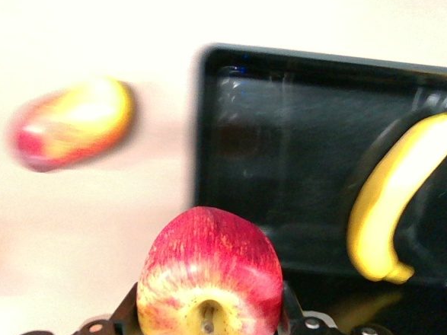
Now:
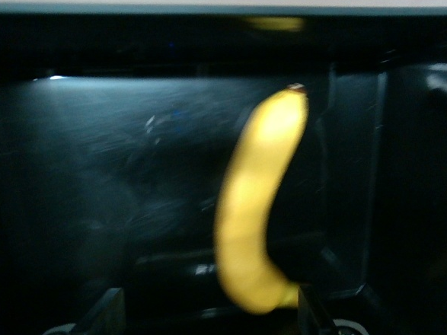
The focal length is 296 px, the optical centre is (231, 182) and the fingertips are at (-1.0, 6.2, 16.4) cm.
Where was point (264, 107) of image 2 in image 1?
[427, 124]
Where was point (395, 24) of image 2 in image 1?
out of view
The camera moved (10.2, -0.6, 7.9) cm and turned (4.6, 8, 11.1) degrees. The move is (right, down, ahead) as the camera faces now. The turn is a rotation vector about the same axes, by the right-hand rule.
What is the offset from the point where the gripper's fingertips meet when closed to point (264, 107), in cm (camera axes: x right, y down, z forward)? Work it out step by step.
In image 1: (427, 124)
Lens distortion: small
With the camera's turn undone = (427, 124) rotated by (-4.6, -8, -11.1) degrees = (359, 122)
Shift in x = 359 - 264 = 95 px
Pixels from centre = 359 - 231 = 128 px
Depth = (focal length * move right - pixels from centre * move ahead) / shift = (296 * 10.2 - 128 * 7.9) / 95 = (3019.2 - 1011.2) / 95 = 2008 / 95 = 21.1 cm
Right of the camera = (x - centre x) * depth / focal length = (264 - 231) * 21.1 / 296 = 2.4 cm
Down from the camera = (y - centre y) * depth / focal length = (107 - 182) * 21.1 / 296 = -5.3 cm
From the fingertips = (right, down, depth) - fingertips = (2.4, -5.3, 21.1) - (-1.0, 6.2, 16.4) = (3.4, -11.5, 4.7) cm
Would the fingertips close on that exact spot? no
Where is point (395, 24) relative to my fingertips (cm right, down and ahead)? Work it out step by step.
In image 1: out of view, so can't triangulate
Depth by eye: about 14.5 cm
Right of the camera = (x - centre x) * depth / focal length = (395 - 231) * 14.5 / 296 = 8.0 cm
Down from the camera = (y - centre y) * depth / focal length = (24 - 182) * 14.5 / 296 = -7.7 cm
From the fingertips = (right, down, depth) - fingertips = (8.0, -7.7, 14.5) - (-1.0, 6.2, 16.4) = (9.0, -13.9, -1.9) cm
Would the fingertips close on that exact spot? no
